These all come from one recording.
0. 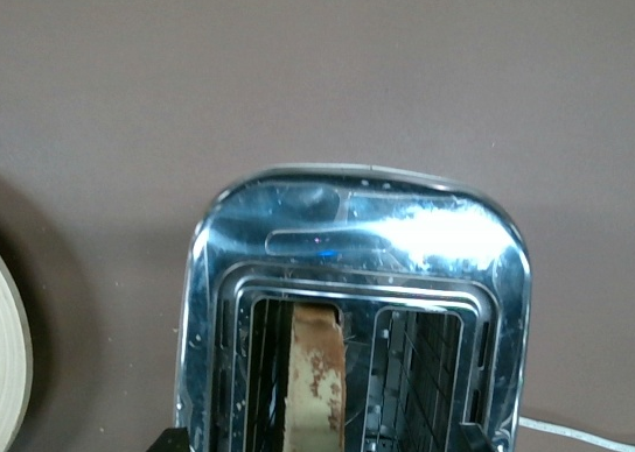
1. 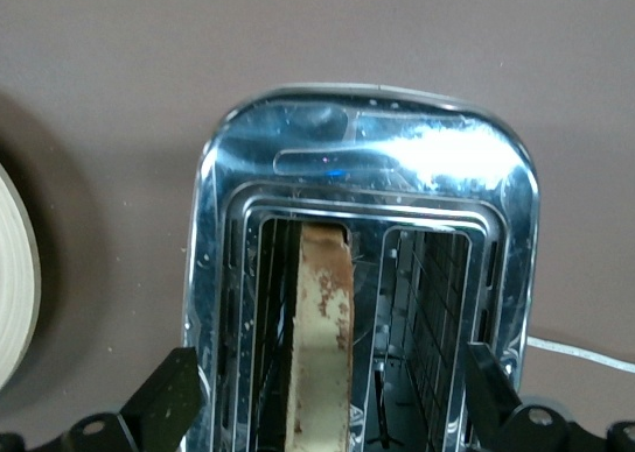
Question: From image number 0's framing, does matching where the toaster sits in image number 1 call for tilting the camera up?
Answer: No.

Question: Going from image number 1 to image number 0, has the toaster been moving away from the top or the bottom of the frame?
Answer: The top.

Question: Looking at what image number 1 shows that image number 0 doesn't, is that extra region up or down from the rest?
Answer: Down.

